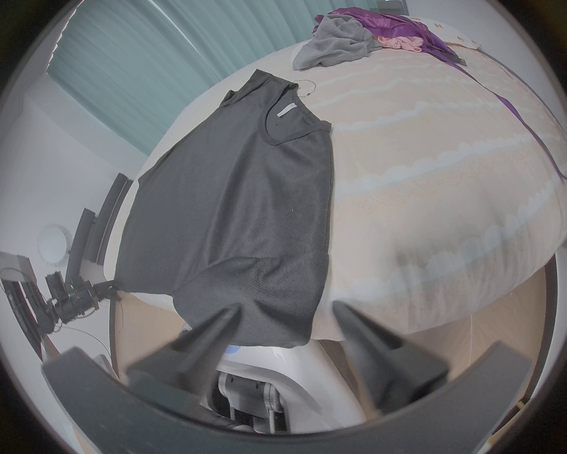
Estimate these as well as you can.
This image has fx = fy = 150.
Report the depth value at the spot at pixel x=323, y=246. Write numbers in words.
Answer: ten centimetres
I'd like the distance from the camera to the spot at pixel x=387, y=122. Write numbers in words.
Answer: twelve centimetres
Please compute the straight-line distance between the spot at pixel x=323, y=246 and the spot at pixel x=196, y=231. Write numbers in words.
Answer: fifteen centimetres
What is the true 3D distance from the spot at pixel x=151, y=171 to the spot at pixel x=387, y=122? Write numbers in words.
Answer: sixty-six centimetres
The spot at pixel x=321, y=193 is how far from the camera? Write numbers in words.
Answer: twelve centimetres
what is distance of the spot at pixel x=357, y=335 to the camera
Write numbers in words.
Answer: seven centimetres
How far apart are the spot at pixel x=275, y=167 and the spot at pixel x=357, y=335 in real space, point to point? Write numbers in words.
Answer: sixteen centimetres
Please tell me the depth of the spot at pixel x=275, y=167 as seen from the camera. Write numbers in words.
Answer: fifteen centimetres
